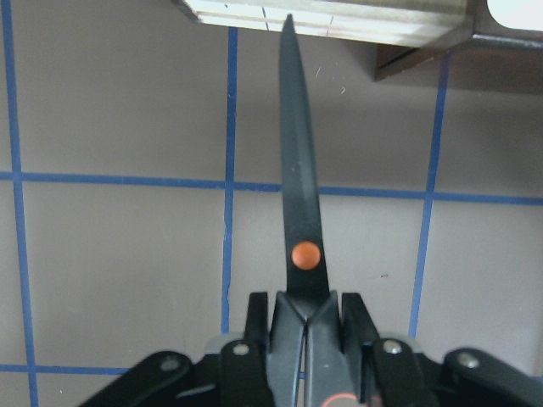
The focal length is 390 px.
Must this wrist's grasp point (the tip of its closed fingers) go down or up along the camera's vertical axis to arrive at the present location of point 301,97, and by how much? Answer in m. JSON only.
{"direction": "up", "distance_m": 0.096}

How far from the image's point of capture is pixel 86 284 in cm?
46.5

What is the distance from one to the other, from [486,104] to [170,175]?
0.37m

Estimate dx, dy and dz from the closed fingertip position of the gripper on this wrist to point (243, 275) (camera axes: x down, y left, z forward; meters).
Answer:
(0.029, 0.051, 0.310)

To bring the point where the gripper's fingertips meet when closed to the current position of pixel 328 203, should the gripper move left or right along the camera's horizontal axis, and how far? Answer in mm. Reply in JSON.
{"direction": "right", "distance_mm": 51}

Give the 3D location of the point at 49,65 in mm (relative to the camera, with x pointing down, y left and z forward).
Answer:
(-149, 246, 426)

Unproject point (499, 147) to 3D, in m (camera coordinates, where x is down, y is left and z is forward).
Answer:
(-0.065, -0.263, 0.461)

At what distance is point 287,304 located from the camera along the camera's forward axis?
140 mm

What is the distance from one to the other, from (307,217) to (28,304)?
463 mm

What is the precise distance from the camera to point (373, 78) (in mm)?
444

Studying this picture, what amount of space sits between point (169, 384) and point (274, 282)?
37.8 centimetres

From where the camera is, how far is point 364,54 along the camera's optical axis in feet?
1.44

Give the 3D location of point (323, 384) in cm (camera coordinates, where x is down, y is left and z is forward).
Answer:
(6.5, -1.7, 14.1)

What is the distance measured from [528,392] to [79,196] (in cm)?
45.9

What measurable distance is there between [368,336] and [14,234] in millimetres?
467

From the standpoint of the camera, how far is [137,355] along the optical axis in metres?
0.48

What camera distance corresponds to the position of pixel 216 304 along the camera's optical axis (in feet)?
1.56

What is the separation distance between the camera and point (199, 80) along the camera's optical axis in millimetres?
435

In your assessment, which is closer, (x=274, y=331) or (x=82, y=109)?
(x=274, y=331)

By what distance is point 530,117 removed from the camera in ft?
1.50

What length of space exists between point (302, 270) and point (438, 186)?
376 millimetres

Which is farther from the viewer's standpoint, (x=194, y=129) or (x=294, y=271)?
(x=194, y=129)

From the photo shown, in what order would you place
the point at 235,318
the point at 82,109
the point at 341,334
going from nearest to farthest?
the point at 341,334 < the point at 82,109 < the point at 235,318

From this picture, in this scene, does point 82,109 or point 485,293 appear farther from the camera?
point 485,293

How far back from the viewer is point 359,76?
0.44 meters

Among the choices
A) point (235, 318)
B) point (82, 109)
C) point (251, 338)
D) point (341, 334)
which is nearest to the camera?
point (251, 338)

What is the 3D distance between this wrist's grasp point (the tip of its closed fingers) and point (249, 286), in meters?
0.32
